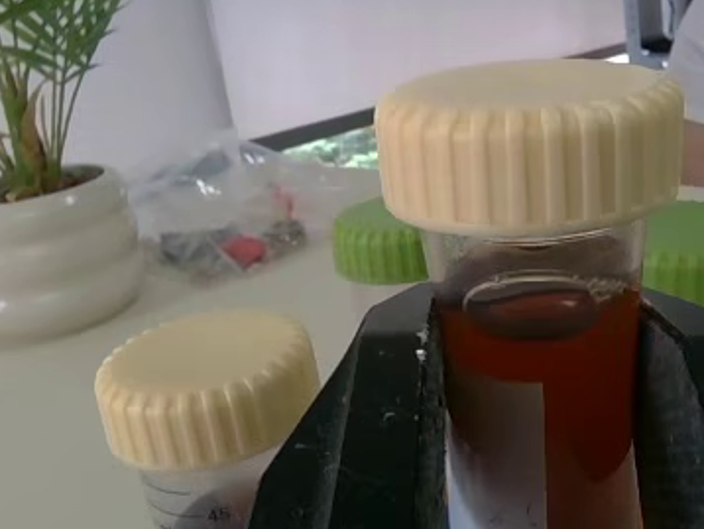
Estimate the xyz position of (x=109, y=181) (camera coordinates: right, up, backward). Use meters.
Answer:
(-0.137, 0.047, -0.465)

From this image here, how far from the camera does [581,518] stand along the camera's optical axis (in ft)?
0.291

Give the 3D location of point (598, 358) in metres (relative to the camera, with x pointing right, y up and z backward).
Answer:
(0.027, -0.010, -0.083)

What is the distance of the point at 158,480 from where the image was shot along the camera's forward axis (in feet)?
0.405

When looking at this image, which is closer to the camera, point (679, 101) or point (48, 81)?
point (679, 101)

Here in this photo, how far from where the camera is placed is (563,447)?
0.086 metres

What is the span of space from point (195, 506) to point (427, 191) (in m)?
0.071

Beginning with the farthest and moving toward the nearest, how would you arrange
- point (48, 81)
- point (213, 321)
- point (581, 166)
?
point (48, 81) > point (213, 321) > point (581, 166)

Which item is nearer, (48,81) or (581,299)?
(581,299)

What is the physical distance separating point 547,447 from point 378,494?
3.0 centimetres

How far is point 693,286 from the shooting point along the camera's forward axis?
135 mm

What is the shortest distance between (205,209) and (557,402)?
1.661 ft

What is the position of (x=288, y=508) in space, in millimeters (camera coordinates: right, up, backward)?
(-5, -20, -66)

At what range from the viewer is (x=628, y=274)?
0.267 ft

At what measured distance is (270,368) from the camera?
0.399ft

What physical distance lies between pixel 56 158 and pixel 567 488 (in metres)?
0.441

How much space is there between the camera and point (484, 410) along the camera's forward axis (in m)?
0.089

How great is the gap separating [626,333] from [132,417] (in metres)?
0.073

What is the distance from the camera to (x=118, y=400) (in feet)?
0.398

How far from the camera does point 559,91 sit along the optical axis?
0.077 meters

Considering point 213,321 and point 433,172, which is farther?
point 213,321

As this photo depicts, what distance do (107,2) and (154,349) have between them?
0.367 m

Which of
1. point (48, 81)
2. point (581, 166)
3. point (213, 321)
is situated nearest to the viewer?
point (581, 166)
